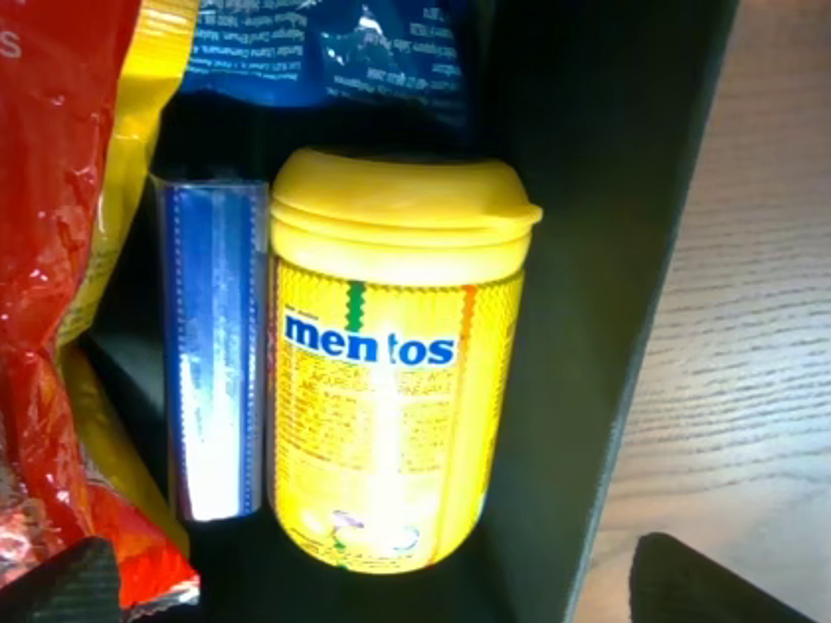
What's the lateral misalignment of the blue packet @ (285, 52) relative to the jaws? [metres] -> 0.015 left
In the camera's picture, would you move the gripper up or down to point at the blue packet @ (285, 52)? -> up
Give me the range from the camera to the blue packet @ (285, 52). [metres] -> 0.120
